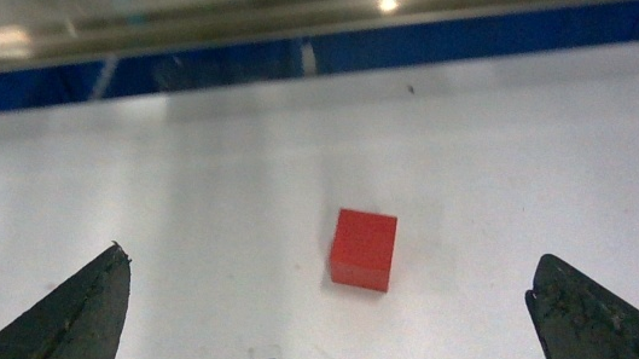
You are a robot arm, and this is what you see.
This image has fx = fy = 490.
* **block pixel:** x=362, y=249
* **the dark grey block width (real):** No dark grey block visible.
